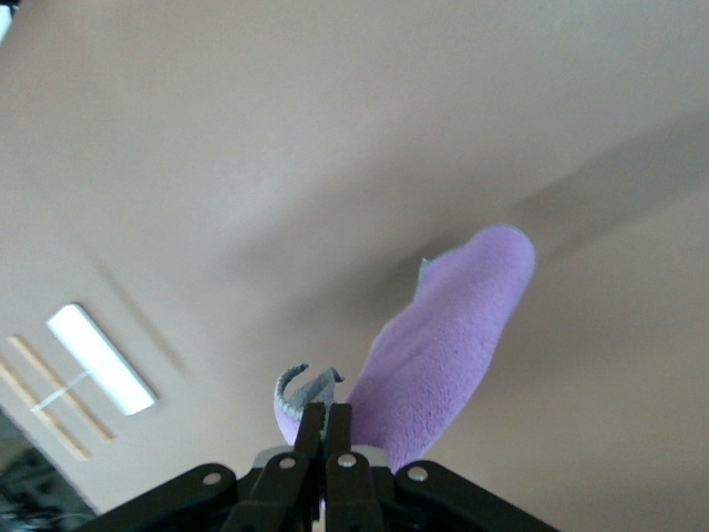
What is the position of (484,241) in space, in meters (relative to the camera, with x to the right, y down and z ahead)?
(0.073, -0.015, 0.244)

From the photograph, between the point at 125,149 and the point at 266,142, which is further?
the point at 125,149

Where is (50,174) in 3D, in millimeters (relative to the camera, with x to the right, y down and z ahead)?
(-490, -149, 678)

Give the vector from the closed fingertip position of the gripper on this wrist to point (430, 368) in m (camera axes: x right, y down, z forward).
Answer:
(0.041, -0.018, 0.016)

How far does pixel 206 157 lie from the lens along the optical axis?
55.4 cm

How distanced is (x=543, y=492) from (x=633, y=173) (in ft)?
1.442

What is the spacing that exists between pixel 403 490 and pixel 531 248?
0.595ft

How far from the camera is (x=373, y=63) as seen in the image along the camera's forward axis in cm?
43.1

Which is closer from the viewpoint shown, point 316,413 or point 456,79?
point 316,413

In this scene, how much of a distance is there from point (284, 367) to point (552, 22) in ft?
1.808

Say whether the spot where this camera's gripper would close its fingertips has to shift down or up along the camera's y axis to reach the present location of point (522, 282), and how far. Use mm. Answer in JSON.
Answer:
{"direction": "up", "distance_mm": 52}

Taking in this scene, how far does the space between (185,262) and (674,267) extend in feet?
2.016

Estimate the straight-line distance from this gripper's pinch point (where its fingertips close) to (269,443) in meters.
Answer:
0.673

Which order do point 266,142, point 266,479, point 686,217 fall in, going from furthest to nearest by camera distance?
point 266,142 > point 686,217 > point 266,479

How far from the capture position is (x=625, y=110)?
371 mm

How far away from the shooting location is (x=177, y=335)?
2.402 ft

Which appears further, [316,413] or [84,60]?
[84,60]

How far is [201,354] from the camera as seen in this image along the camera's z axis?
730mm

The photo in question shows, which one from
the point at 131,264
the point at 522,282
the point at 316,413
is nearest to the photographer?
the point at 316,413

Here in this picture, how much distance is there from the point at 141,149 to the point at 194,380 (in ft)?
1.347

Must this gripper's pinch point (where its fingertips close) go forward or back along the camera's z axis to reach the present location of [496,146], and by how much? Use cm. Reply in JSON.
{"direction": "forward", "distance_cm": 25.8}

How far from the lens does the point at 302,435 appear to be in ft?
0.440

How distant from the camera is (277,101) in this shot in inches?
19.14

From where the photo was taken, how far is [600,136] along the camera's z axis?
0.386 m

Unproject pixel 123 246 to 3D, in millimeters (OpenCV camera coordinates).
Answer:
(-377, -34, 687)

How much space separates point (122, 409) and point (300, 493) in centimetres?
95.9

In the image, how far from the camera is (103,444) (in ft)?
3.329
